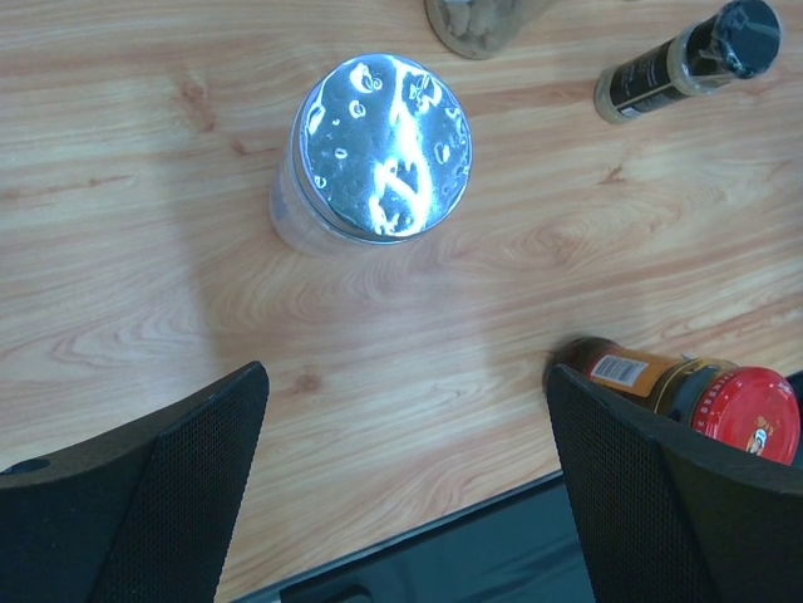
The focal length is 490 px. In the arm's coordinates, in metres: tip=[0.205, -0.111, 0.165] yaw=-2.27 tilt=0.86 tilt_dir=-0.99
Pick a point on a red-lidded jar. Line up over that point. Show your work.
Red-lidded jar: at (743, 407)
Spot straight below the gripper: (326, 327)
Offset right in the picture ~ 0.175 m
Offset up in the picture ~ -0.031 m
Picture right, in the arm's axes = (cos(yaw), sin(yaw)) = (cos(-2.27), sin(-2.27)) = (-0.644, -0.765)
Picture up, in the arm's axes = (-sin(yaw), cos(yaw)) = (0.765, -0.644)
Move = offset right * picture right + offset up * picture up = 0.175 * (-0.644, -0.765) + (-0.031) * (0.765, -0.644) = (-0.136, -0.114) m
New position = tip + move = (0.205, -0.111) + (-0.136, -0.114) = (0.069, -0.225) m
Distance to move = sqrt((-0.136)**2 + (-0.114)**2) = 0.177 m
Lined up before the move (within 0.02 m)? 0.177 >= 0.02, so no
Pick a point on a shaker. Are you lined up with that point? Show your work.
Shaker: at (374, 168)
Spot straight below the gripper: (326, 327)
Offset right in the picture ~ -0.009 m (measured in the arm's xy plane; from this camera angle, the point appears right of the landing spot)
Offset up in the picture ~ 0.062 m
Picture right, in the arm's axes = (cos(yaw), sin(yaw)) = (cos(-2.27), sin(-2.27)) = (-0.644, -0.765)
Picture up, in the arm's axes = (-sin(yaw), cos(yaw)) = (0.765, -0.644)
Move = offset right * picture right + offset up * picture up = -0.009 * (-0.644, -0.765) + 0.062 * (0.765, -0.644) = (0.053, -0.033) m
New position = tip + move = (0.205, -0.111) + (0.053, -0.033) = (0.258, -0.144) m
Distance to move = sqrt(0.053**2 + (-0.033)**2) = 0.062 m
Lined up (within 0.02 m)? 0.062 >= 0.02, so no
